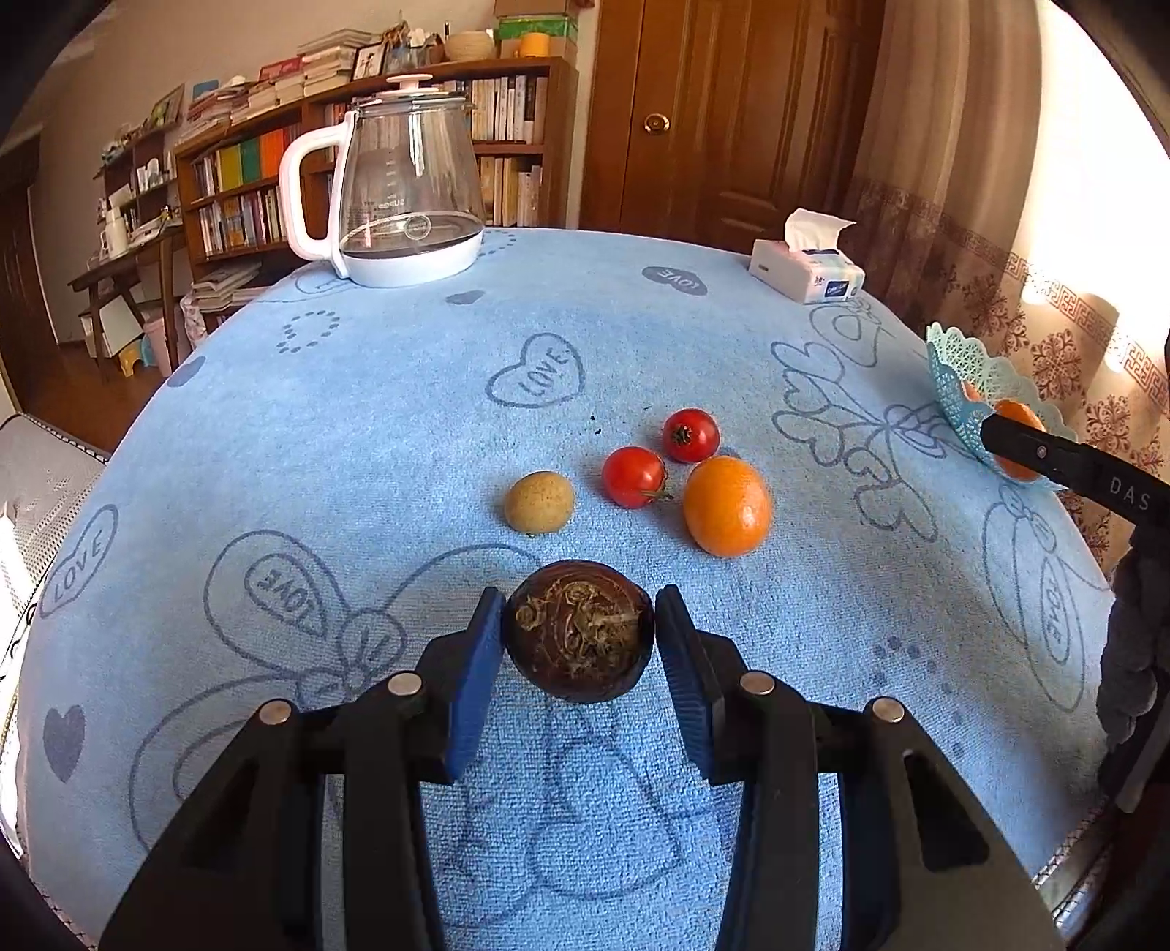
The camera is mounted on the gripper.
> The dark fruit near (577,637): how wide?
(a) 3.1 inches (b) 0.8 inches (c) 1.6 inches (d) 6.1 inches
(c) 1.6 inches
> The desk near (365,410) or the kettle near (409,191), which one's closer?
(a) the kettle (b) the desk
(b) the desk
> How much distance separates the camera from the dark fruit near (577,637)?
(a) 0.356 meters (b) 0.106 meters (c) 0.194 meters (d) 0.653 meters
(b) 0.106 meters
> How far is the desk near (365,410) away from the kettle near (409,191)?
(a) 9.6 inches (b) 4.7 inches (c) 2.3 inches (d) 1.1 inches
(a) 9.6 inches
